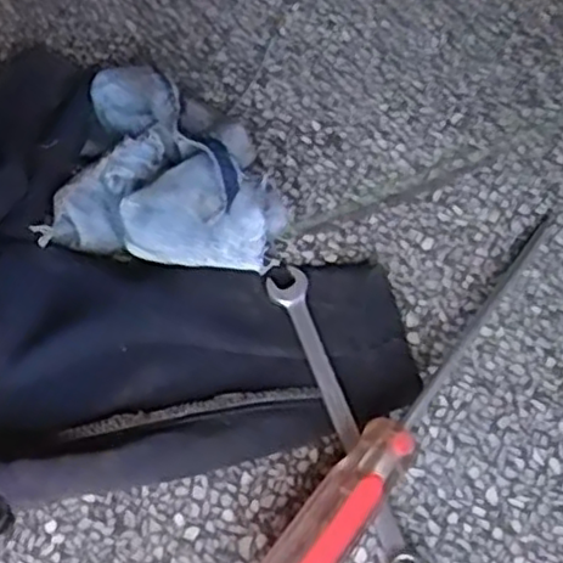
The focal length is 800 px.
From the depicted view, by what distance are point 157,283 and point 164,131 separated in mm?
77

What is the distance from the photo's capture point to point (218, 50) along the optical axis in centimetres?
46.8

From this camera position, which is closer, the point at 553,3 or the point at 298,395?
the point at 298,395

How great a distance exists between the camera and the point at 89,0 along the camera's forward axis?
0.488 metres

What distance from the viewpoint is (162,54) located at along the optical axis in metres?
0.469

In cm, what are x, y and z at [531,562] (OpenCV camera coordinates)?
(10.6, 11.9, 34.0)

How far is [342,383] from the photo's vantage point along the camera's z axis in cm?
37.1

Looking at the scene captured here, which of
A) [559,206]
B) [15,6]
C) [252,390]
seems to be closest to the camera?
[252,390]

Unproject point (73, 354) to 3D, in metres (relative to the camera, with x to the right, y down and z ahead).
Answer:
(-0.097, 0.034, 0.371)

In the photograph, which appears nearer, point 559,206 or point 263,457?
point 263,457

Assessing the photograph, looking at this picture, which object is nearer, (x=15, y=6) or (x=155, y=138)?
(x=155, y=138)

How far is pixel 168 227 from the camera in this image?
1.201 ft

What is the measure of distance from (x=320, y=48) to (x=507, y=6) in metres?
0.120

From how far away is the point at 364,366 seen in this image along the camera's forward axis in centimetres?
37.6

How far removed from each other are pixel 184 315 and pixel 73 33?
0.685 ft

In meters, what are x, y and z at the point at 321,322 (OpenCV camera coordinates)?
(0.019, 0.020, 0.383)

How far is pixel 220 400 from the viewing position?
0.363 m

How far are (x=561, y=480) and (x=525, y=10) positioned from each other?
0.285m

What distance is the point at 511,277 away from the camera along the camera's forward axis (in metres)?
0.400

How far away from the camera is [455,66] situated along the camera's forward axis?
46.5 centimetres

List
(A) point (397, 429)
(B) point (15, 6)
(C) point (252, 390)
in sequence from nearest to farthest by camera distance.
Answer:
(A) point (397, 429) < (C) point (252, 390) < (B) point (15, 6)

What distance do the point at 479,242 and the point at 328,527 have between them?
0.171 meters

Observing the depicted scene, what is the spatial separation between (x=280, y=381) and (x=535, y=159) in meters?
0.188
